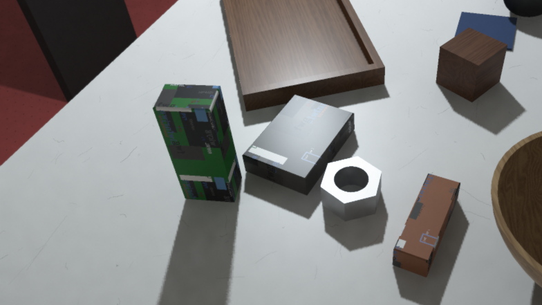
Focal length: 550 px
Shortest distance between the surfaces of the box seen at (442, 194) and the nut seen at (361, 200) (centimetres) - 2.5 cm
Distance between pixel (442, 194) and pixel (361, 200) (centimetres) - 5.4 cm
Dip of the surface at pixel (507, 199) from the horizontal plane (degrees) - 62°
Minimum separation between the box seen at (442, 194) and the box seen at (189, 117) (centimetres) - 12.3 cm
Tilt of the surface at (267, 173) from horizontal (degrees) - 90°
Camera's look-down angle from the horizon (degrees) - 45°
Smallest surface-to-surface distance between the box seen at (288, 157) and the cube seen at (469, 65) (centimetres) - 9.1 cm
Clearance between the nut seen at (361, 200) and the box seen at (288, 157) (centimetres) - 0.8 cm
